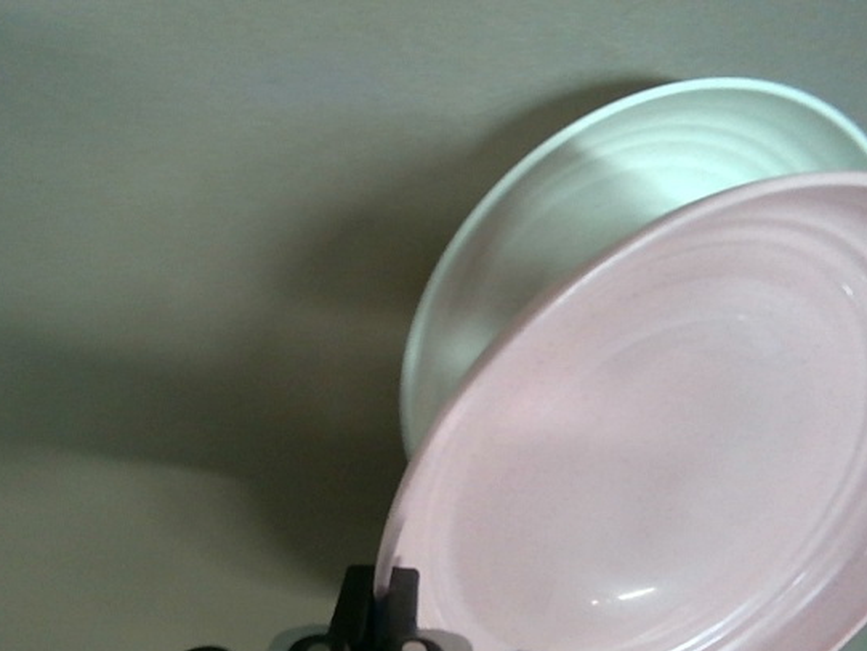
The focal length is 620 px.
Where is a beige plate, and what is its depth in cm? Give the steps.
Location: (608, 193)
Edge pixels: (407, 338), (816, 98)
Size in the image = √((816 - 407)² + (338 - 98)²) = 474 px
True size ≈ 14.6 cm
Distance from the camera = focal length × true size / size in the image = 620 × 14.6 / 474 = 19.1 cm
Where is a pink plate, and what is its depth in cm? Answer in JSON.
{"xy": [689, 465], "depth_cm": 19.2}
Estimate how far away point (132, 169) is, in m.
0.181
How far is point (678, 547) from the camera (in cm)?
20.4
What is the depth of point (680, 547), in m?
0.204
